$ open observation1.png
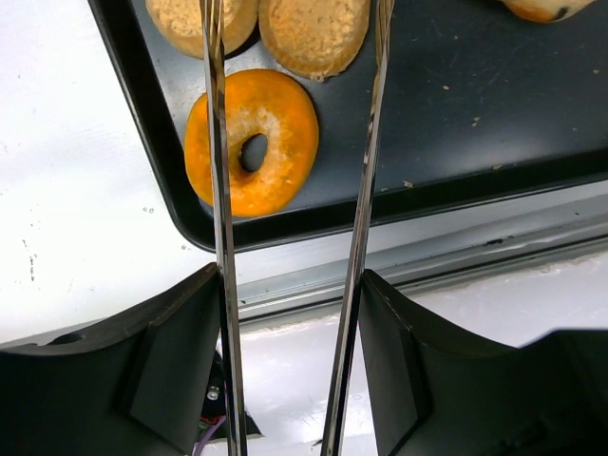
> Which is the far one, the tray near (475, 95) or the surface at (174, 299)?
tray near (475, 95)
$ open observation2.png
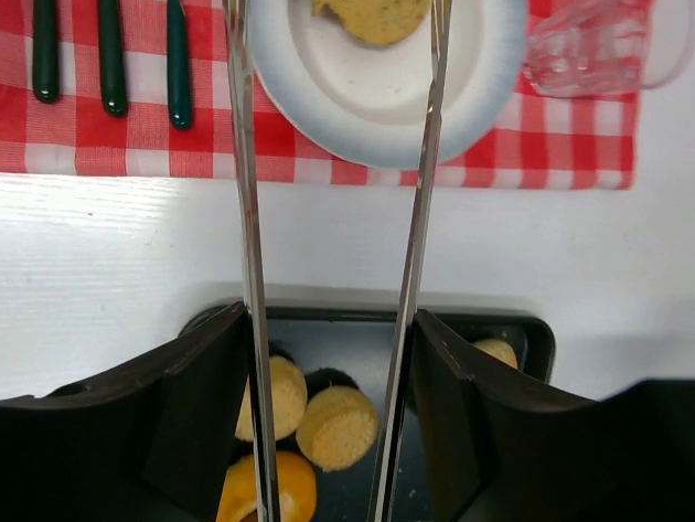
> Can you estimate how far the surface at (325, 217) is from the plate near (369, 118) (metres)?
0.08
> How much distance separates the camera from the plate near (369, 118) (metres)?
0.31
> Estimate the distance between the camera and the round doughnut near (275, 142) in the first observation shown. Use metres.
0.23
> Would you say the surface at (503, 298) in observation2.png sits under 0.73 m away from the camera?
Yes
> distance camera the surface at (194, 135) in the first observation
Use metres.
0.23
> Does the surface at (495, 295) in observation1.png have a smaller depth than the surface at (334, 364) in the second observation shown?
Yes
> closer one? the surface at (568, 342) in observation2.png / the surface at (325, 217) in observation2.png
surface at (325, 217) in observation2.png
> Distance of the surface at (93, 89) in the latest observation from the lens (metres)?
0.27
